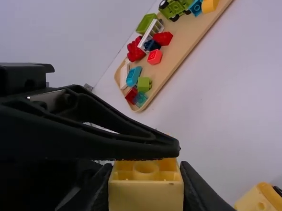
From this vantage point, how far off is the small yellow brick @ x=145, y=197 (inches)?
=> 3.0 inches
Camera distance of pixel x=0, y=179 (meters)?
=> 0.080 meters
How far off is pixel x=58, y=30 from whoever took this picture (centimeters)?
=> 65.9 centimeters
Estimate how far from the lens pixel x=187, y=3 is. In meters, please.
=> 0.471 meters
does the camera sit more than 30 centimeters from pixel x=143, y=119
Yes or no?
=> yes
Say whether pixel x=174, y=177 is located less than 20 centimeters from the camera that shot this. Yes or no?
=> yes
